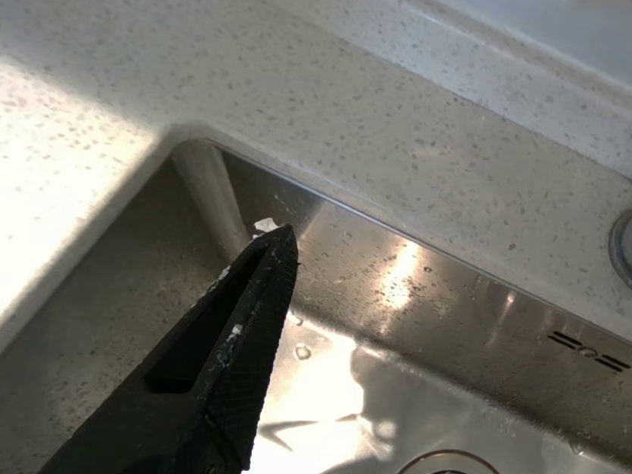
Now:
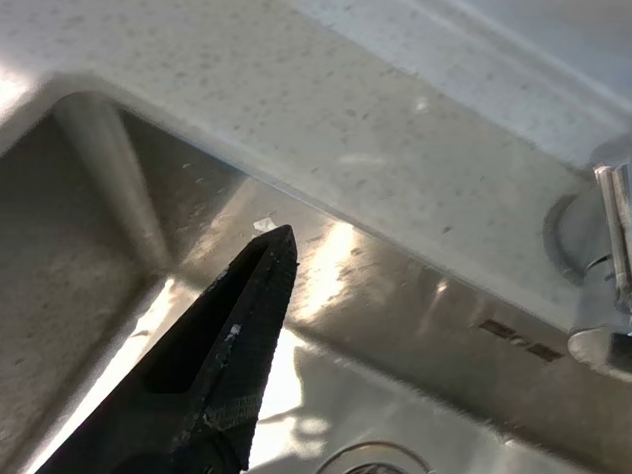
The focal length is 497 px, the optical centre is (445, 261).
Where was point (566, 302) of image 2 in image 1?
[631, 313]
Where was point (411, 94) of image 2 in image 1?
[475, 120]
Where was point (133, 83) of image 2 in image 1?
[234, 129]
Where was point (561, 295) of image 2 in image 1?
[626, 306]
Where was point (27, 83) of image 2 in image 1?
[152, 136]
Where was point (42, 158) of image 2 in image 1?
[162, 196]
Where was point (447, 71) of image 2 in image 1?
[508, 96]
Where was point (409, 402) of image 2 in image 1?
[481, 411]
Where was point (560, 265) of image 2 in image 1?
[625, 278]
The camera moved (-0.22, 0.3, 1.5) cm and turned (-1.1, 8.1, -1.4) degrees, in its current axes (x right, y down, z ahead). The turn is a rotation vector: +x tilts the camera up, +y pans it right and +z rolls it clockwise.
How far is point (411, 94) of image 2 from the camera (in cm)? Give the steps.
In image 1: (475, 120)
Lens distortion: small
With the camera's turn undone = (475, 120) rotated by (1.1, -8.1, 1.4) degrees = (408, 109)
Shift in y = 109 − 94 = 15 px
Pixels from centre = 109 − 261 = -152 px
Depth = (focal length × move down − pixels from centre × move ahead) ÷ shift = (497 × 0.3 − (-152) × 1.5) ÷ 15 = (149.1 − (-228)) ÷ 15 = 377.1 ÷ 15 = 25.1 cm
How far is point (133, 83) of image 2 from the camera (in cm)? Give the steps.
In image 1: (234, 129)
Lens distortion: small
With the camera's turn undone = (234, 129) rotated by (1.1, -8.1, 1.4) degrees = (147, 102)
Shift in y = 102 − 83 = 19 px
Pixels from centre = 102 − 261 = -159 px
Depth = (focal length × move down − pixels from centre × move ahead) ÷ shift = (497 × 0.3 − (-159) × 1.5) ÷ 19 = (149.1 − (-238.5)) ÷ 19 = 387.6 ÷ 19 = 20.4 cm
